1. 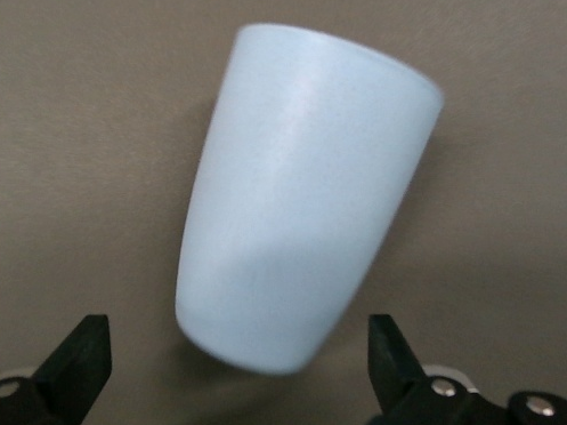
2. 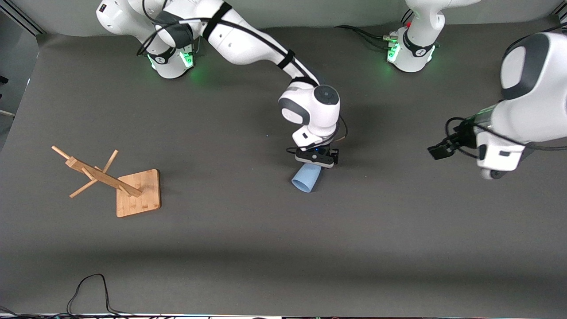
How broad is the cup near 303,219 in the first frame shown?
About 6.7 cm
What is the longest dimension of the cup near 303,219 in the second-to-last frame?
About 10.6 cm
